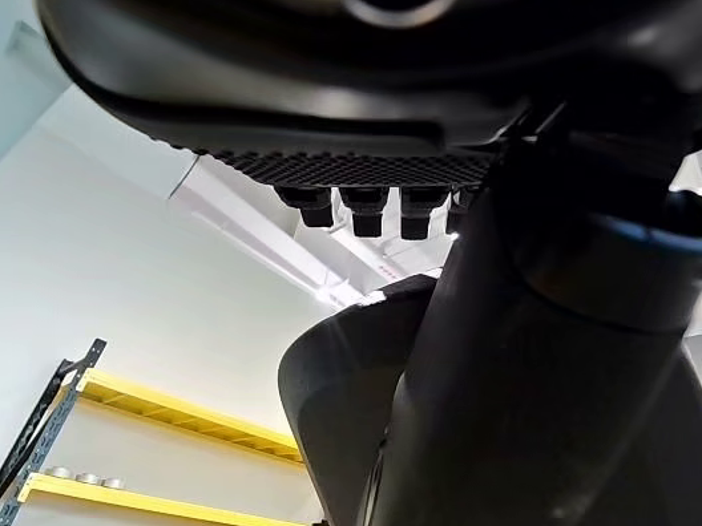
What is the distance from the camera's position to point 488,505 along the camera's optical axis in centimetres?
7.0

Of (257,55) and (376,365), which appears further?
(376,365)

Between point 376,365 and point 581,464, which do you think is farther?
point 376,365

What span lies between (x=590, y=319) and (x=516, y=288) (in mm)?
11

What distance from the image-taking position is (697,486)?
69 millimetres

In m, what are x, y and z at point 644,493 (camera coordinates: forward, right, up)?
(0.068, 0.053, -0.041)

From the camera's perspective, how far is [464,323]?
0.068 meters

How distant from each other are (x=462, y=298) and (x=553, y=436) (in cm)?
2.7

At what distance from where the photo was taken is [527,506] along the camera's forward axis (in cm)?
6.9

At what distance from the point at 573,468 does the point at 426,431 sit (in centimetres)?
2.5

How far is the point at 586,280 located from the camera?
0.184 ft

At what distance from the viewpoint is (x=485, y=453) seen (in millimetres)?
69

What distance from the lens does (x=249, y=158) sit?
0.076m

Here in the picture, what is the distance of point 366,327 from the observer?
10.4cm

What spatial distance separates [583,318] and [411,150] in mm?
38

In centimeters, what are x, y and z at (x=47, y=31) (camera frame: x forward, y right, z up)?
(6.0, -4.2, 3.3)

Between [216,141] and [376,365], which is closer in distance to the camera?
[216,141]

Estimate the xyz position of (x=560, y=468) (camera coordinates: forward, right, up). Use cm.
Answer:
(6.5, 3.5, -3.5)

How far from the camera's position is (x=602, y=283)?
5.5cm
